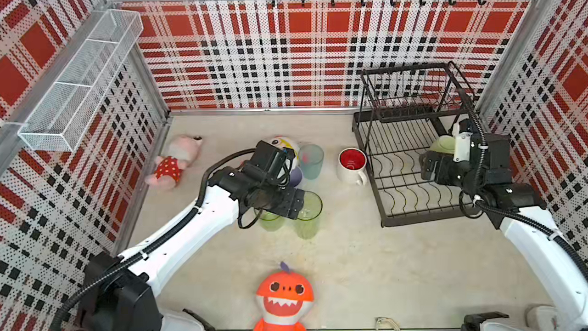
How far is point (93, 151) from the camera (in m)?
0.880
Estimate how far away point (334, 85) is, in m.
1.235
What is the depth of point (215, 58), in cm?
111.3
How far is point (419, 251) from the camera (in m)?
0.906
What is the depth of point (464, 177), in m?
0.667
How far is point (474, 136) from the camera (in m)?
0.634
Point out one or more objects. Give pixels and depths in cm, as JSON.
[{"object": "teal translucent plastic cup", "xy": [310, 157], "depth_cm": 103.4}, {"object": "pink pig plush red dress", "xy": [170, 167], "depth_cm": 100.5}, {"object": "white mug red inside", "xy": [351, 162], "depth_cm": 106.4}, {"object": "orange shark plush", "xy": [282, 298], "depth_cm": 76.6}]
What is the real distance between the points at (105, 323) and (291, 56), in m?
0.886
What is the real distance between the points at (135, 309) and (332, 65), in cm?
92.9
